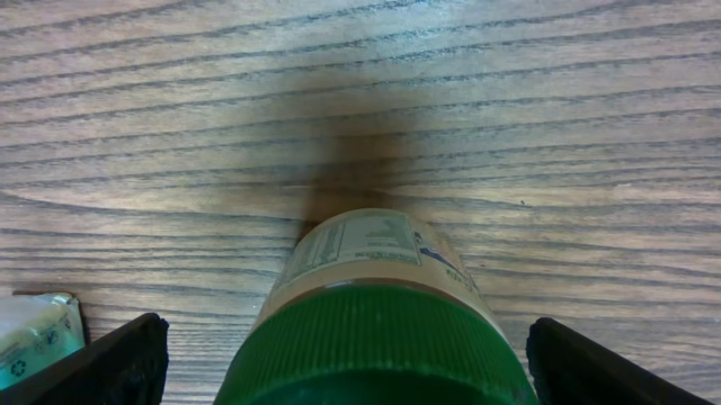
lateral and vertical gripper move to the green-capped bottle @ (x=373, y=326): 0.1 in right, 0.9 in up.
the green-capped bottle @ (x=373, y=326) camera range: 2.5 in.
